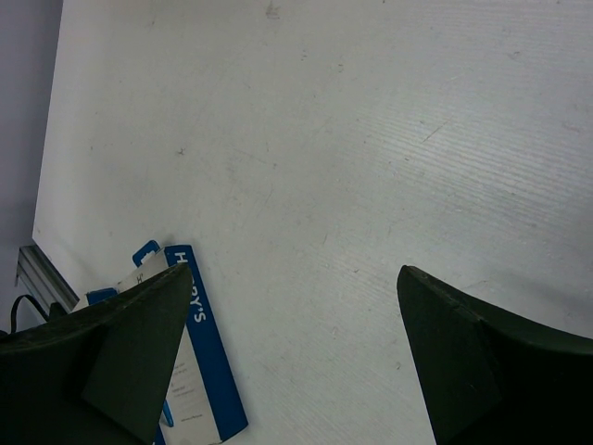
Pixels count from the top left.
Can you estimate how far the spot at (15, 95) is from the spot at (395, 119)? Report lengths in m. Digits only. 0.680
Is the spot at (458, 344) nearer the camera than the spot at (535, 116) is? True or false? true
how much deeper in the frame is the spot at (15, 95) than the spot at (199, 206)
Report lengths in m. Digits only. 0.242
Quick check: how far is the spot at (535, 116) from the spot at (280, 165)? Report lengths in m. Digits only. 0.184
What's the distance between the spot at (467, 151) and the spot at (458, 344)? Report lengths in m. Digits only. 0.163
